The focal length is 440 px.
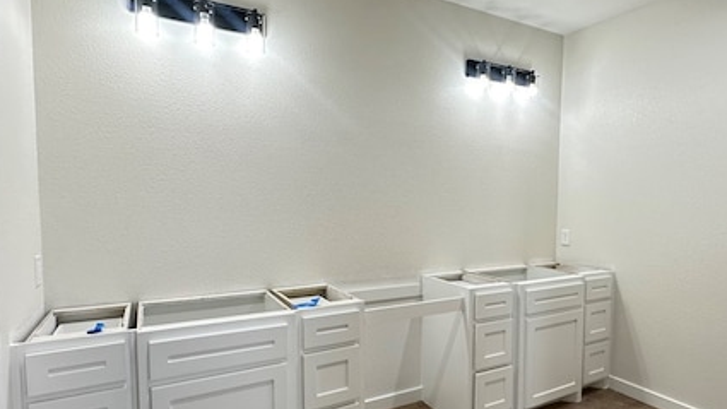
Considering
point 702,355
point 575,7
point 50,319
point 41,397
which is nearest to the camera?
point 41,397

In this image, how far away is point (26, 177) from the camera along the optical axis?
189cm

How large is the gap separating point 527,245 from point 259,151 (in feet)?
6.90

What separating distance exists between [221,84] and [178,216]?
703mm

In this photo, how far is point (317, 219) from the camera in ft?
8.48

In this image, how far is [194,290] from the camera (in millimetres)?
2325

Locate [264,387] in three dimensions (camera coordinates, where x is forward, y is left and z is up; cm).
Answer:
(192, 42, -81)

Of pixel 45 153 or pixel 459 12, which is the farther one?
pixel 459 12

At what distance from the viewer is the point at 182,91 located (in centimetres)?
230

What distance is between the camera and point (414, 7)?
9.36ft

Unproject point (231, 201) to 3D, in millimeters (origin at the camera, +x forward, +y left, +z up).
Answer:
(2392, 671, 10)

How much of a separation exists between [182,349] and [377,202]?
54.4 inches

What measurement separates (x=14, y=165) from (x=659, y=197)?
3.29 meters

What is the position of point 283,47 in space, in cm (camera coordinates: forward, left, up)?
(249, 41, 85)

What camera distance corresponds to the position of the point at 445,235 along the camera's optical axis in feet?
9.76

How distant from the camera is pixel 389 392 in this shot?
9.18 ft

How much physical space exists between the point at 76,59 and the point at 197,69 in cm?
48

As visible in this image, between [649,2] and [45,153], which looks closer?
[45,153]

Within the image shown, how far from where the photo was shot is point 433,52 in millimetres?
2913

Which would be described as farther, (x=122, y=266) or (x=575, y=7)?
(x=575, y=7)

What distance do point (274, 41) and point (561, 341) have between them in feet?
8.24

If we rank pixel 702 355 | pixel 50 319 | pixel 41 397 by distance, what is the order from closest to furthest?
1. pixel 41 397
2. pixel 50 319
3. pixel 702 355

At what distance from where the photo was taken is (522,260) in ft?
10.7
